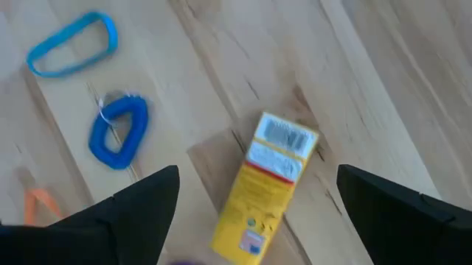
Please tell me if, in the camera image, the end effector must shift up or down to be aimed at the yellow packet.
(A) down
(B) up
A
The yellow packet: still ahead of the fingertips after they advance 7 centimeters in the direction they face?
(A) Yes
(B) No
B
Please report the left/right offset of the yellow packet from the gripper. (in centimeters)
right 0.6 centimeters
